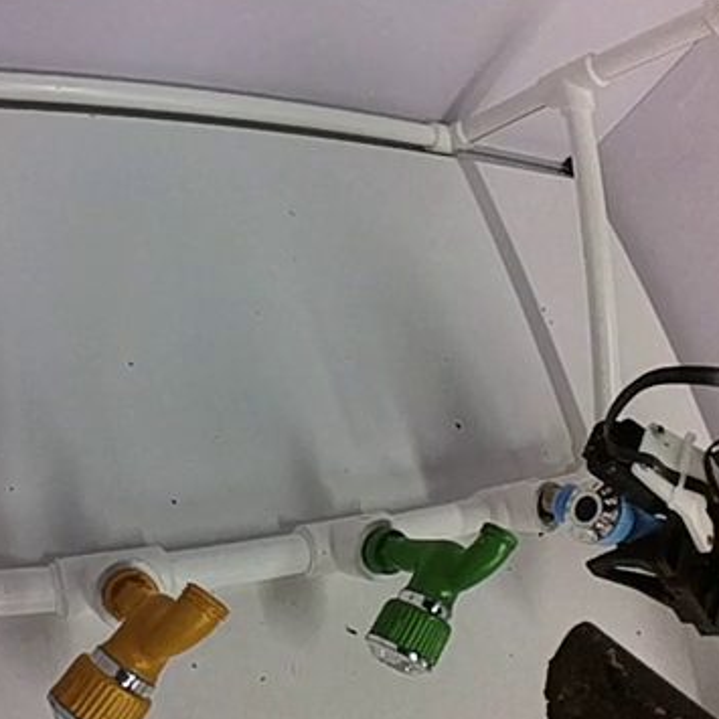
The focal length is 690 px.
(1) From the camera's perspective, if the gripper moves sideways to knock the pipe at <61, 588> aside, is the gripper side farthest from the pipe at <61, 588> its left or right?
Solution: Right.
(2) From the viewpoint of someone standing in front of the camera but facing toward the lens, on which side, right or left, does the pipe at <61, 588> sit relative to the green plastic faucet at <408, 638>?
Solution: Right.
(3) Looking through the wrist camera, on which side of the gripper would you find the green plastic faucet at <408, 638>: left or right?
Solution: Right.
